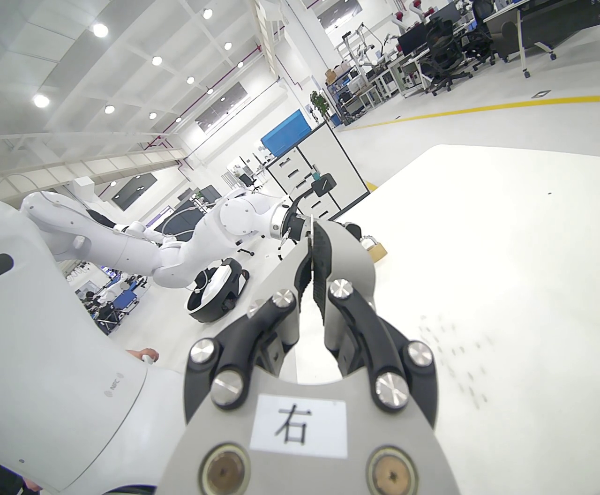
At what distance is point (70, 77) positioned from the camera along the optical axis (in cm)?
276.5

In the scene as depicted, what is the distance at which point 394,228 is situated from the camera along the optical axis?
506 mm

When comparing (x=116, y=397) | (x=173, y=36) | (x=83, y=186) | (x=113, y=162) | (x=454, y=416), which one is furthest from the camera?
(x=113, y=162)

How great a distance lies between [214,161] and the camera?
19.630ft

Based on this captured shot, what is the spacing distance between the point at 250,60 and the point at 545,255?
7.287 m

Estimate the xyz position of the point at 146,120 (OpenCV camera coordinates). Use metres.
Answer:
(-3.796, -2.721, 5.231)

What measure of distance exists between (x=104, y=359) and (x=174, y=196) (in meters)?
6.391

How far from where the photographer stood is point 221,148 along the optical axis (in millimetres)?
5949

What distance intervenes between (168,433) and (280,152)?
7.615 ft

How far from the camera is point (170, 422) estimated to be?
339 mm

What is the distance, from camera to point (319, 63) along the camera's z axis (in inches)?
195.25

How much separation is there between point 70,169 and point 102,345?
5911mm

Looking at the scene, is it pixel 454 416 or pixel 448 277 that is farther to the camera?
pixel 448 277

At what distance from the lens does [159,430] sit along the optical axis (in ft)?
1.049

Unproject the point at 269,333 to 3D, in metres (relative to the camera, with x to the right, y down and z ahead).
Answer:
(-0.012, 0.036, 0.080)

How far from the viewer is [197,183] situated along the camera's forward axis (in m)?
5.979

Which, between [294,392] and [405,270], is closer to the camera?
[294,392]

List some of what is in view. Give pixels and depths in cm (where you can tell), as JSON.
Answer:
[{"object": "padlock", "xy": [377, 250], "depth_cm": 45.7}, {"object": "key", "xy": [312, 224]}]
